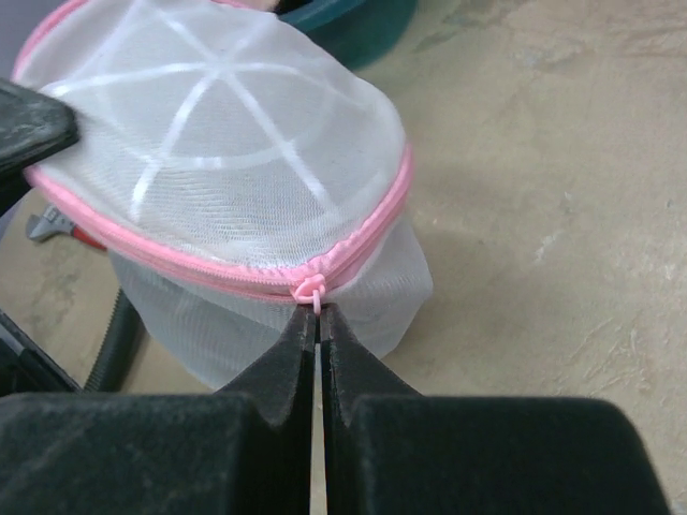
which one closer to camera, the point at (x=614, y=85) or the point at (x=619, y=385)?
The point at (x=619, y=385).
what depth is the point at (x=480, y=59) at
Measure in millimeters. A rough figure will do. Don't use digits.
Three hundred twenty-seven millimetres.
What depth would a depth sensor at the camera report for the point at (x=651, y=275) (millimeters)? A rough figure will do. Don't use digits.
Two hundred twenty-nine millimetres.
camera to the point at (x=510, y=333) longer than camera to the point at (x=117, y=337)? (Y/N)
N.
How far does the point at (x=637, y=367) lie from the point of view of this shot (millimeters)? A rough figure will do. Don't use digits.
Two hundred seventeen millimetres.
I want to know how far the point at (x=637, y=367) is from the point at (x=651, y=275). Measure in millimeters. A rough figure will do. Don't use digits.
Forty-five millimetres.
